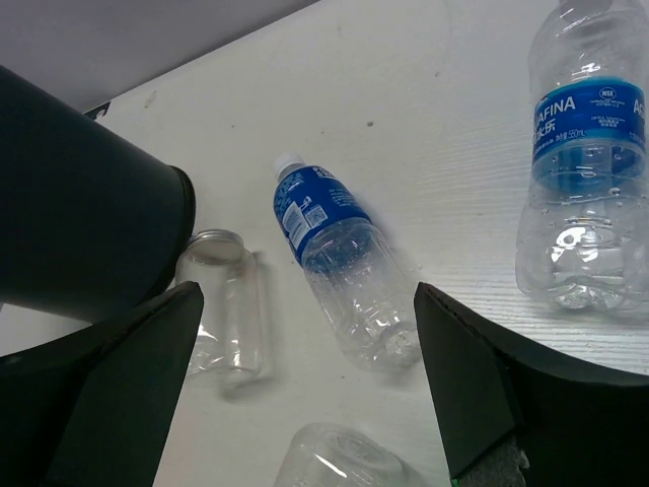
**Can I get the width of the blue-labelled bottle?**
about 2.8 in

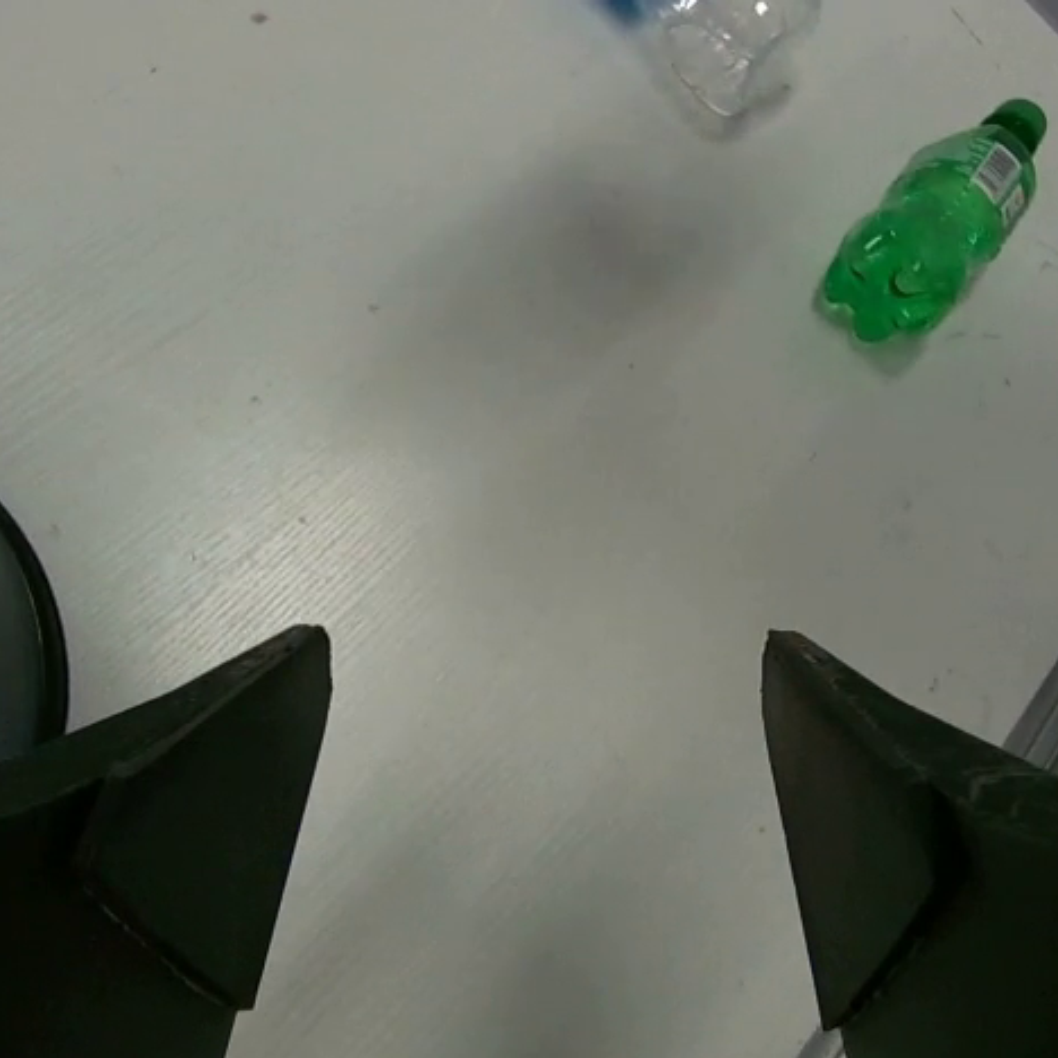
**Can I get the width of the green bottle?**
about 2.4 in

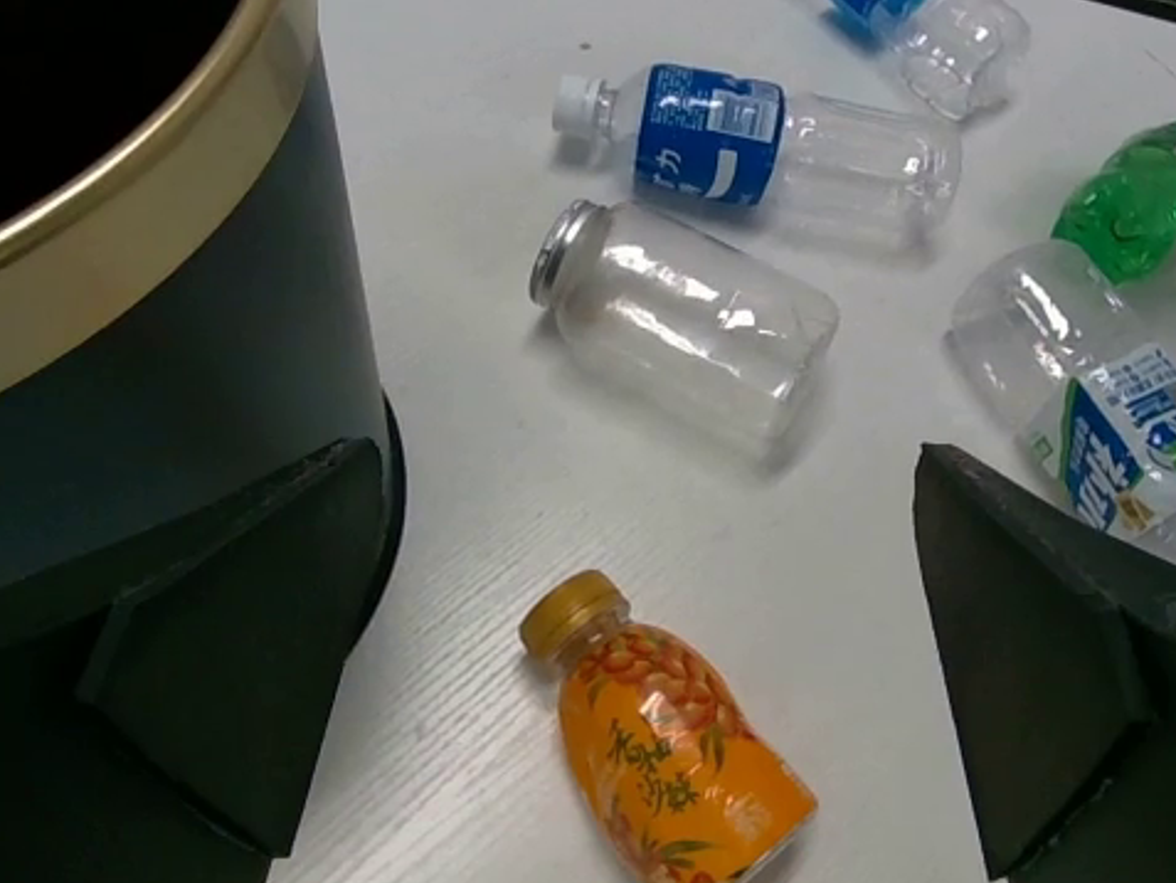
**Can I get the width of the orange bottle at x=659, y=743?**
about 2.5 in

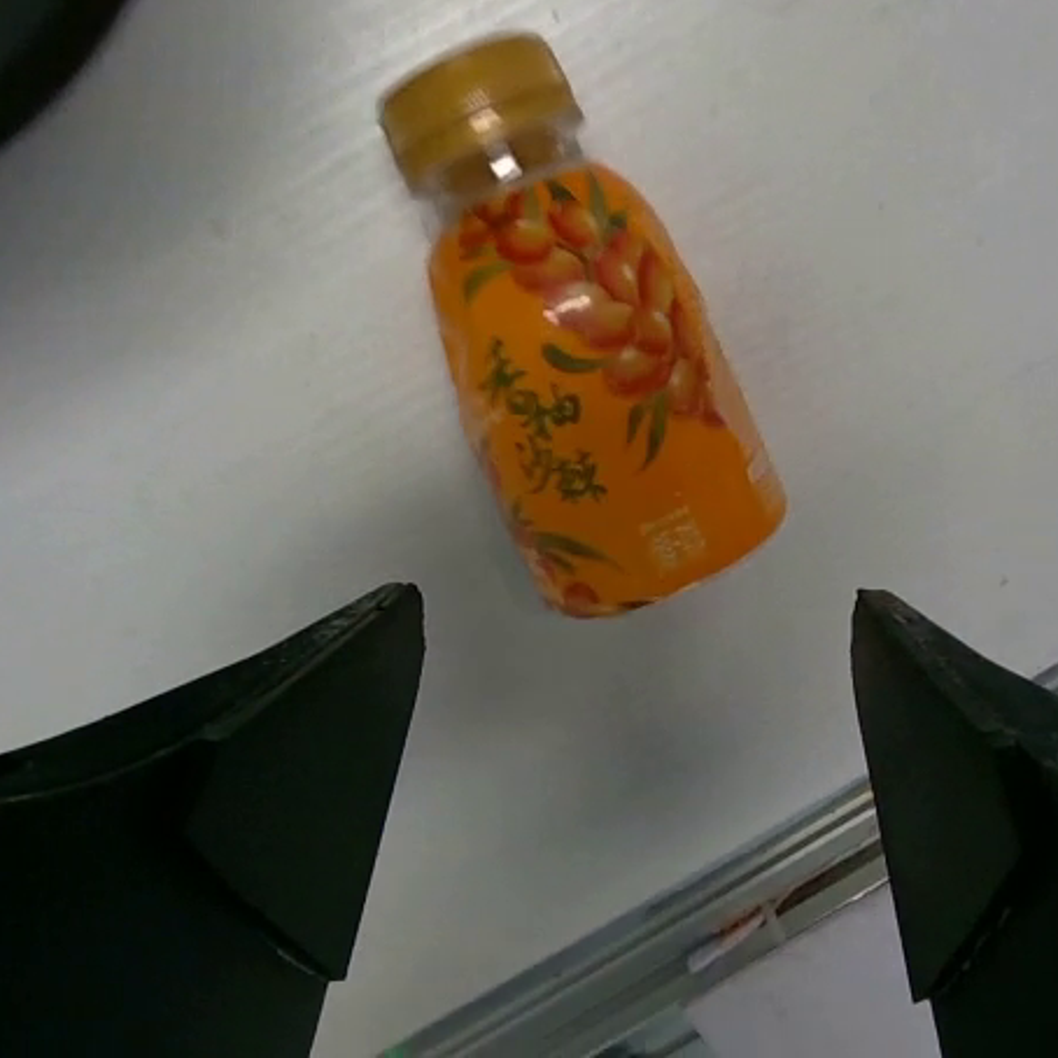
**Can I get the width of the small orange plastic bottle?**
about 2.1 in

